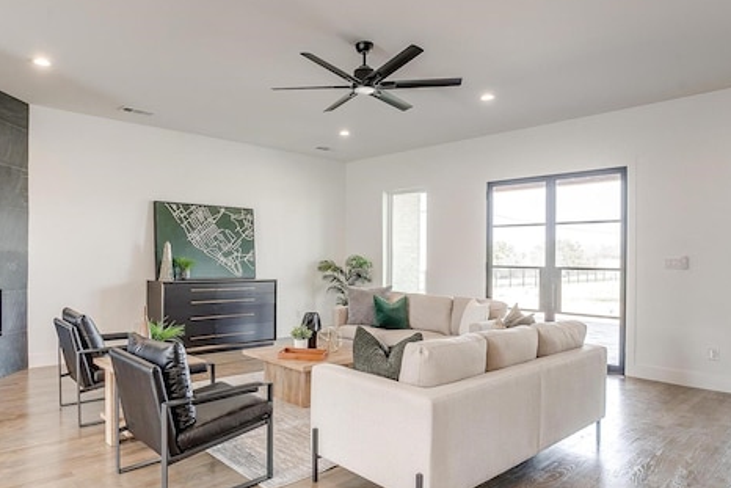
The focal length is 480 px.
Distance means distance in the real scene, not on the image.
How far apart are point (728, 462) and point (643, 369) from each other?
8.32 ft

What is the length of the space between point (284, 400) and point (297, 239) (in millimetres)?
4225

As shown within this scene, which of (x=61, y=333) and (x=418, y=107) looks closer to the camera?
(x=61, y=333)

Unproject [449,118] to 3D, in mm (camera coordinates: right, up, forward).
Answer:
(1039, 1600, 6385)

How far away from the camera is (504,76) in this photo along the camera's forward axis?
194 inches

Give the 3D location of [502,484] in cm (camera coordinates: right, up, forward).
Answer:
(85, -151, 309)

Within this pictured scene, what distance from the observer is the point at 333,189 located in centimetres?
905

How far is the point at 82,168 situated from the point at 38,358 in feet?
8.01

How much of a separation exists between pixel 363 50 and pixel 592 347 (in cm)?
294

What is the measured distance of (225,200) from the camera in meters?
7.36

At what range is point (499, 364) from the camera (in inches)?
120

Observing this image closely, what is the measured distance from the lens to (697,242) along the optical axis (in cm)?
572

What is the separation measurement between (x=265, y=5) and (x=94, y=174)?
393 centimetres

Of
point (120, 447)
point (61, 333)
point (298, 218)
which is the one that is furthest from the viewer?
point (298, 218)

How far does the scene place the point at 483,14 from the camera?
3.67 m

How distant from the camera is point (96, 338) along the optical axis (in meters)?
3.66

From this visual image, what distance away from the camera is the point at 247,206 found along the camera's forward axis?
7645mm

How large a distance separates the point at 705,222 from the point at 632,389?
1981 millimetres

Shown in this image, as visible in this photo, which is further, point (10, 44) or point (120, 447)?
point (10, 44)

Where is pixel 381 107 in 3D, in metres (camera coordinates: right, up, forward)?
(0.17, 1.61, 5.80)

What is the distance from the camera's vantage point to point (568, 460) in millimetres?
3499

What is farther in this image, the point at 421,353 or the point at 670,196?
the point at 670,196

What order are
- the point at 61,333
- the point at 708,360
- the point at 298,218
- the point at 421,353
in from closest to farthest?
the point at 421,353 < the point at 61,333 < the point at 708,360 < the point at 298,218
